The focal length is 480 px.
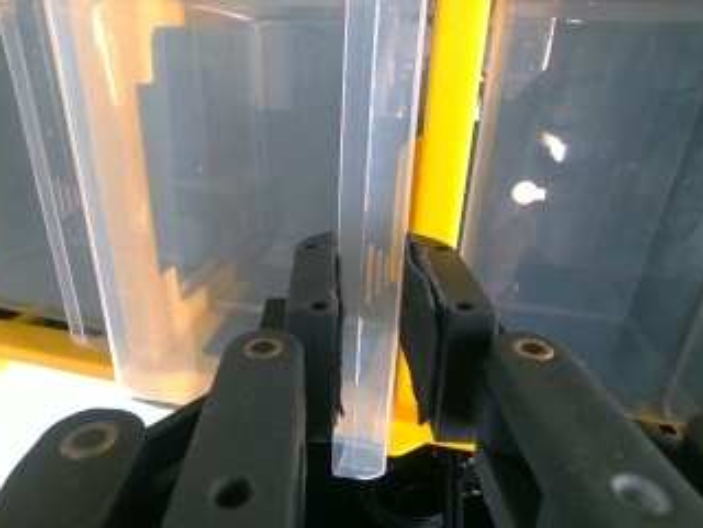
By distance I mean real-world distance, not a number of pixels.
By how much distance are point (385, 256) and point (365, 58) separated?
3.7 cm

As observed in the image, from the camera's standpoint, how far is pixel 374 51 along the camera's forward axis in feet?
0.27

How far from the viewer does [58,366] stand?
16.4 centimetres

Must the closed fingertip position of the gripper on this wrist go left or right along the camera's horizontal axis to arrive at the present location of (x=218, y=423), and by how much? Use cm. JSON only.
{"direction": "left", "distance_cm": 2.0}

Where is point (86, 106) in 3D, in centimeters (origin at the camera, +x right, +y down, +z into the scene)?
(-7.0, -4.1, 12.2)

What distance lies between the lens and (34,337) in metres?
0.17

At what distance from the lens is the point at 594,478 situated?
5.0 cm

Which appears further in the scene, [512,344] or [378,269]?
[378,269]

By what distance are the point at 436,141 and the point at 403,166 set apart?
1.32 inches

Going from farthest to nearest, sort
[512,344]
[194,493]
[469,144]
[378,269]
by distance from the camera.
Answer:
[469,144], [378,269], [512,344], [194,493]

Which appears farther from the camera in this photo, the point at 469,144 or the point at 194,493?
the point at 469,144

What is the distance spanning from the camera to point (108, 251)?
0.14m

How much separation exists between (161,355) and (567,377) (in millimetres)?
144

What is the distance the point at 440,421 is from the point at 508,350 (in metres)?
0.02

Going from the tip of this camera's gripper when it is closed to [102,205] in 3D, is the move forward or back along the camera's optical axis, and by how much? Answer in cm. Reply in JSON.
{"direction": "forward", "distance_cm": 2.3}

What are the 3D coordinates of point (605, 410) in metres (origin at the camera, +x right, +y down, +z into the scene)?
(0.031, 0.018, 0.060)

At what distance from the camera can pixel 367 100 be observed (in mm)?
86

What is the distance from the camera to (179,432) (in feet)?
0.22

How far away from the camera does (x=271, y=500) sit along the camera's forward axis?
4.7cm

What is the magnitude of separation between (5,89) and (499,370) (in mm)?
160

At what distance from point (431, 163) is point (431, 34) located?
3.0cm

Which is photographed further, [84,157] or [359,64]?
[84,157]

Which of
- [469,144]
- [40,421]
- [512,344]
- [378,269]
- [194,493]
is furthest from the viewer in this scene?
[40,421]

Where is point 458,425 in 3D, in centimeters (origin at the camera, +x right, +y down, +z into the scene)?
(1.8, 2.8, 8.4)

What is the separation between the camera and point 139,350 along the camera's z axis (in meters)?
0.16

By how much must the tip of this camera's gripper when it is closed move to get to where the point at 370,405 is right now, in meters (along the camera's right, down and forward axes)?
(0.000, 0.025, -0.006)

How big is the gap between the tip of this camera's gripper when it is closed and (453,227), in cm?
3.1
